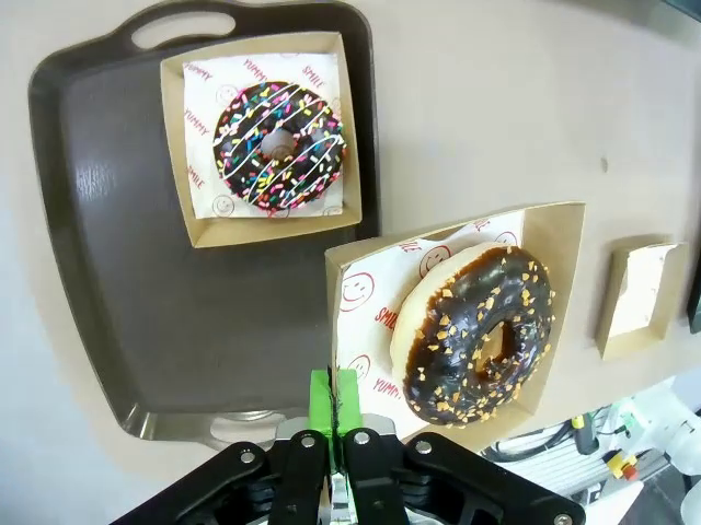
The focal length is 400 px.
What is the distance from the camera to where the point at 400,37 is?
0.29m

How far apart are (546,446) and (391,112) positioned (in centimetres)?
76.7

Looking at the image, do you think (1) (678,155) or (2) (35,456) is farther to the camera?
(2) (35,456)

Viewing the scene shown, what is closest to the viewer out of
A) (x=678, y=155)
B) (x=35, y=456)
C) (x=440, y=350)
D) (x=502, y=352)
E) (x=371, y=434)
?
(x=371, y=434)

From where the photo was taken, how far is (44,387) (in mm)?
360

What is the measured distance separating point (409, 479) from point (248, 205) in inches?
10.05

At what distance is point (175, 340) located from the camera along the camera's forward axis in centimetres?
35.6

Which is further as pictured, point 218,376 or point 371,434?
point 218,376

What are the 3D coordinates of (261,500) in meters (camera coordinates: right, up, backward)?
(-0.021, -0.060, -0.089)

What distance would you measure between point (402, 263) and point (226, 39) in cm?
23.9

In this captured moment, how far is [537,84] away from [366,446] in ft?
1.17

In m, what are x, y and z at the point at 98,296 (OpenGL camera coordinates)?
(-0.235, -0.026, -0.330)

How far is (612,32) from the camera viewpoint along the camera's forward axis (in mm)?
297

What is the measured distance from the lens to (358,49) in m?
0.27

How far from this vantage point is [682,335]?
478mm

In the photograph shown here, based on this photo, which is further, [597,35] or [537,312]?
[597,35]

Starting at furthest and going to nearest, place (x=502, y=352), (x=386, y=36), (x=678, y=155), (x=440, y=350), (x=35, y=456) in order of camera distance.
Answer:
(x=35, y=456), (x=678, y=155), (x=386, y=36), (x=502, y=352), (x=440, y=350)

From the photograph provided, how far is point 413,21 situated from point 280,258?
0.770ft

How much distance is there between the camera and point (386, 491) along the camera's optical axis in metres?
0.08

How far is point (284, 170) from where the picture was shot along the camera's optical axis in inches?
10.65

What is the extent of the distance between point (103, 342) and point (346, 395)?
0.33m

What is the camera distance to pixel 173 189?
12.03 inches

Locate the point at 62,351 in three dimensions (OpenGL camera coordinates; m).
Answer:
(-0.303, -0.088, -0.348)
